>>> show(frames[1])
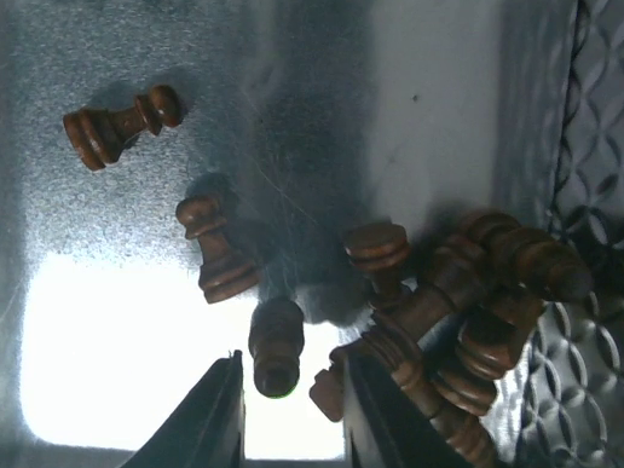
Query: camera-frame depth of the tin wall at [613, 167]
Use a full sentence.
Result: The depth of the tin wall at [613, 167] is 111 millimeters.
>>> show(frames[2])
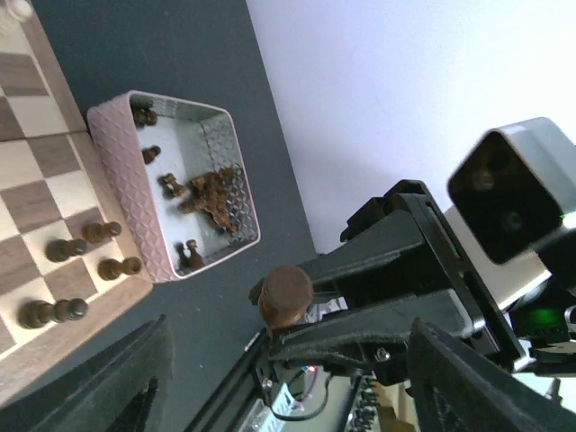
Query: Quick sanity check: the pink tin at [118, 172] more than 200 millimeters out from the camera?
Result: Yes
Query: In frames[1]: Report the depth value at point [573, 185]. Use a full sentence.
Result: The depth of point [573, 185] is 125 millimeters.
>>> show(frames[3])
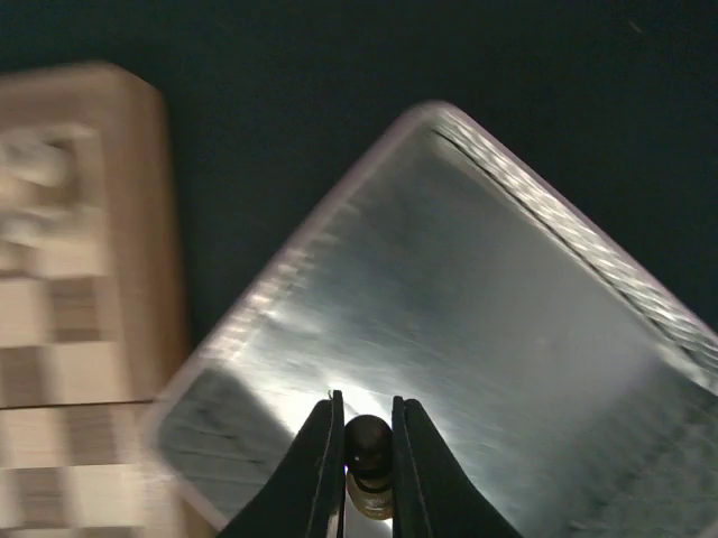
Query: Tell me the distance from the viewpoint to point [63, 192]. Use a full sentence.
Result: The camera sees point [63, 192] at a depth of 185 millimeters.
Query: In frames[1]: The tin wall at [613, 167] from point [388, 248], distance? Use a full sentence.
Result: The distance of the tin wall at [613, 167] from point [388, 248] is about 54 millimeters.
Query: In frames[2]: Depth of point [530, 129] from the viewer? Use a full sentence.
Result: Point [530, 129] is at a depth of 122 millimeters.
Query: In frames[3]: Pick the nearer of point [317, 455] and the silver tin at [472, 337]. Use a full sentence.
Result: Comparing point [317, 455] with the silver tin at [472, 337], the nearer to the camera is point [317, 455].
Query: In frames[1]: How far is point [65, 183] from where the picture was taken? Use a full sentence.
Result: The camera depth at point [65, 183] is 123 millimeters.
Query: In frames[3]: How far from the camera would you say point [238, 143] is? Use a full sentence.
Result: The camera sees point [238, 143] at a depth of 200 millimeters.
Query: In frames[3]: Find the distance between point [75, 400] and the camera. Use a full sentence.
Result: The distance from the camera to point [75, 400] is 193 millimeters.
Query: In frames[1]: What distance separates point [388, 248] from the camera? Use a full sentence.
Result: Point [388, 248] lies at roughly 118 millimeters from the camera.
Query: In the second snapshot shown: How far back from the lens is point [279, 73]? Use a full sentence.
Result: The depth of point [279, 73] is 753 millimeters.
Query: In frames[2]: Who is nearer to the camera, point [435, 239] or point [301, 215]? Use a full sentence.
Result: Of point [435, 239] and point [301, 215], the lower depth value goes to point [435, 239].
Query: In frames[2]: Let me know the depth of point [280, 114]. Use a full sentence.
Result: Measured from the camera, point [280, 114] is 776 millimeters away.
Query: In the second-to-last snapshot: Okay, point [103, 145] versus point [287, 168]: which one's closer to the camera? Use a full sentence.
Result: Of point [103, 145] and point [287, 168], the camera is closer to point [103, 145].
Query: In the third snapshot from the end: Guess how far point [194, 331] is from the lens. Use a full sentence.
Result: Seen from the camera, point [194, 331] lies at a depth of 135 millimeters.
